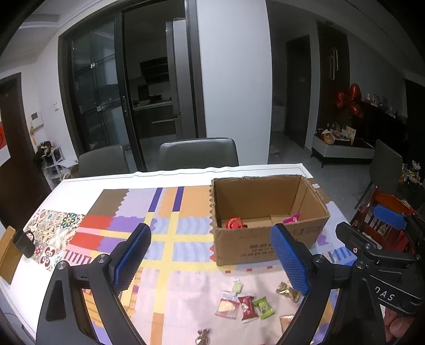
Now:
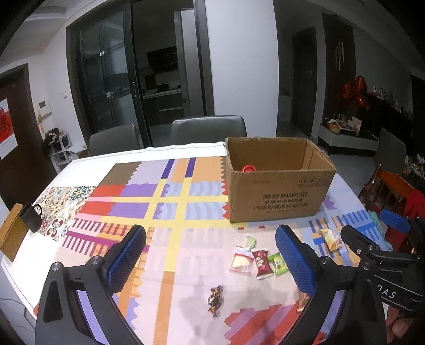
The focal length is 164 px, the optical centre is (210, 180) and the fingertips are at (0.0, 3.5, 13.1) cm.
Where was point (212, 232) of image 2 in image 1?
[199, 275]
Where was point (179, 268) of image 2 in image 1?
[168, 310]
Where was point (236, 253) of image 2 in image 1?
[221, 299]
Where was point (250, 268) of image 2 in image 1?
[235, 313]
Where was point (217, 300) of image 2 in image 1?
[204, 342]
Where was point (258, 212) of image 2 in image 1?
[245, 258]
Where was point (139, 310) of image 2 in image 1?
out of view
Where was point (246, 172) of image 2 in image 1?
[231, 229]
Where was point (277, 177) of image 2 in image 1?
[264, 232]
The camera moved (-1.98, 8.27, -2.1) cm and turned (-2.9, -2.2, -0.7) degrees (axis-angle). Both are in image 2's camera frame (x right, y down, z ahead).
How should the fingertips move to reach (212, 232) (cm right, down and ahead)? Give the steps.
Match in image 1: (199, 275)
Lens distortion: too large to triangulate
Depth by eye: about 36.1 cm
Right of the camera: about 0.5 cm
Down from the camera: about 11.9 cm
From the fingertips = (right, down, depth) - fingertips = (0.5, 11.9, 36.1) - (0.0, 3.5, 13.1) = (0.5, 8.4, 23.0) cm
Between the fingers? no
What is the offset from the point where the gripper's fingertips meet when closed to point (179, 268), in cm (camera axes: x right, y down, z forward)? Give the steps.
Match in image 1: (168, 310)
Lens distortion: too large to triangulate
Depth by eye: about 29.2 cm
Right of the camera: about -6.3 cm
Down from the camera: about 17.8 cm
From the fingertips = (right, down, depth) - fingertips = (-6.3, 17.8, 29.2) - (0.0, 3.5, 13.1) = (-6.3, 14.3, 16.1) cm
Between the fingers? no
